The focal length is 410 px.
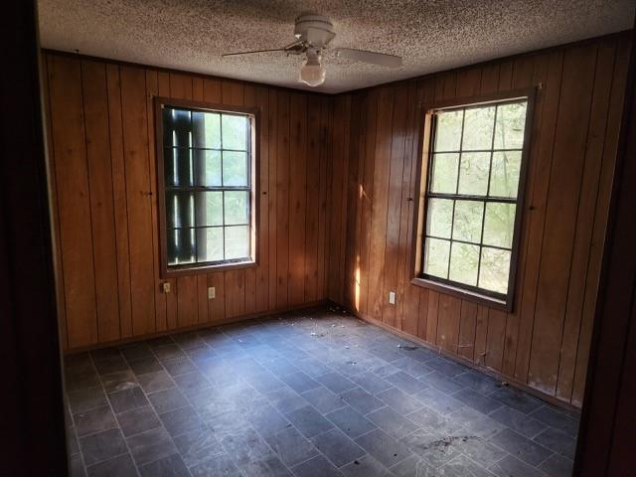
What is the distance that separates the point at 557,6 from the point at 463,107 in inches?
48.8

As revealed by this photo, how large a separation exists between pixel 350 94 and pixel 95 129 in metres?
2.45

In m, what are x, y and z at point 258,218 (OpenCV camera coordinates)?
(-0.61, -0.21, 4.20)

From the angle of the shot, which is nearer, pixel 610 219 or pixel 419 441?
pixel 610 219

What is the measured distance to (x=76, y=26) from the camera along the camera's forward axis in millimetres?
2512

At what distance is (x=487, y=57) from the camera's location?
2.92 metres

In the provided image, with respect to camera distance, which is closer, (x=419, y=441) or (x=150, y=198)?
(x=419, y=441)

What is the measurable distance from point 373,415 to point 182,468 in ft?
3.85

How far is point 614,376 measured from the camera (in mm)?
1050

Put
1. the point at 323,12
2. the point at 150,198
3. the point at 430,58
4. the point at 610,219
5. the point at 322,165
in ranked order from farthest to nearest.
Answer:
the point at 322,165, the point at 150,198, the point at 430,58, the point at 323,12, the point at 610,219

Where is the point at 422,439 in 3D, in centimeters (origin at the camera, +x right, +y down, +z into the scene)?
(61, 118, 238)

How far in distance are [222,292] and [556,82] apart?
10.8ft

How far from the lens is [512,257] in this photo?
2957mm

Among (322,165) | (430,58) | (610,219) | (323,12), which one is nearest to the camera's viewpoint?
(610,219)

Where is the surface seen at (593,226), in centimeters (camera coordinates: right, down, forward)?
(172, -8, 253)

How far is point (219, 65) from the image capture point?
3.34m

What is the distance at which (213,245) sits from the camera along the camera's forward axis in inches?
158

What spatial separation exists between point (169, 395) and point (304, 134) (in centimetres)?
285

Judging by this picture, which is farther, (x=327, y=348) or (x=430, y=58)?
(x=327, y=348)

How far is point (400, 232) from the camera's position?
383cm

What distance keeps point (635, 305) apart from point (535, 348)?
212cm

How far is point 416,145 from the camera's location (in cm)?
362

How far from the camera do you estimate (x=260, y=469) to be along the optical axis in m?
2.10
